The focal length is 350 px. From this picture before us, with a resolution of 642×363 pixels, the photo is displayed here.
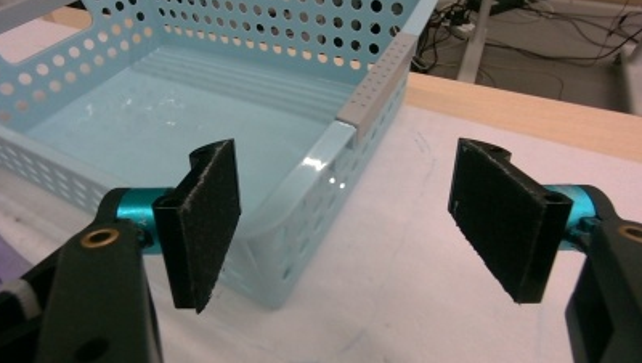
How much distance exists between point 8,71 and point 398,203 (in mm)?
307

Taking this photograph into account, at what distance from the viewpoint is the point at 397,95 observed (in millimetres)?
249

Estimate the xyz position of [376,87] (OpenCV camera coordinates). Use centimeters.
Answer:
(2.4, -4.1, 15.4)

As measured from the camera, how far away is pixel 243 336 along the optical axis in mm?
166

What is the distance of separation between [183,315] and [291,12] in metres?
0.232

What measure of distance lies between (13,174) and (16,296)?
0.259 m

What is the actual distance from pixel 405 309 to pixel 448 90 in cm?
22.0

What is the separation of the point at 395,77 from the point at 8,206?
26.5 centimetres

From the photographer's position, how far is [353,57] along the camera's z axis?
0.278 metres

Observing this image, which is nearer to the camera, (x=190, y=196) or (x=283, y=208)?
(x=190, y=196)

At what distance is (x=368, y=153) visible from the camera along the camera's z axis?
226 millimetres

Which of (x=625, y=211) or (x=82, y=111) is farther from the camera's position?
(x=82, y=111)

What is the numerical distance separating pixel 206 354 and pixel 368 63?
226mm

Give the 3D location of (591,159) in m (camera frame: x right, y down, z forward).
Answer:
(0.176, -0.014, 0.227)

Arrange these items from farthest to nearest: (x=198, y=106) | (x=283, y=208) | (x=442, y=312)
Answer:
(x=198, y=106) > (x=442, y=312) > (x=283, y=208)

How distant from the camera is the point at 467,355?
154 millimetres

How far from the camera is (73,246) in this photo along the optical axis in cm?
6.6

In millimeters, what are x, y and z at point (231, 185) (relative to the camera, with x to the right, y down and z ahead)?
(-26, 1, 103)

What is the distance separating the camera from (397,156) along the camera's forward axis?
0.788 ft

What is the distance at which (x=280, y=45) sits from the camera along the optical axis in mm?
303

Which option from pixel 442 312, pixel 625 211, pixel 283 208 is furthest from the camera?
pixel 625 211

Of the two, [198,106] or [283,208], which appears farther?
[198,106]

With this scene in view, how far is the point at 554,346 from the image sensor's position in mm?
154
